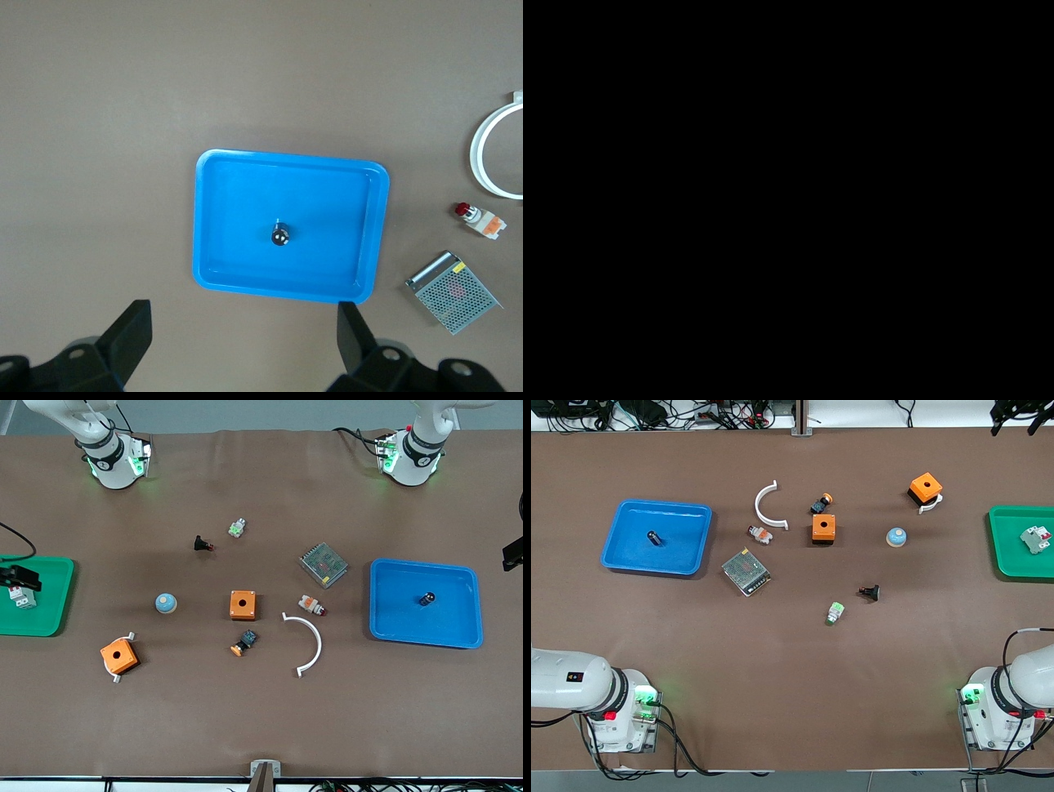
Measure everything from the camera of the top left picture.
Question: How far are you from the capacitor seen at column 281, row 235? Measure from the fingertips. In centimetres, please.
Answer: ~38.6 cm

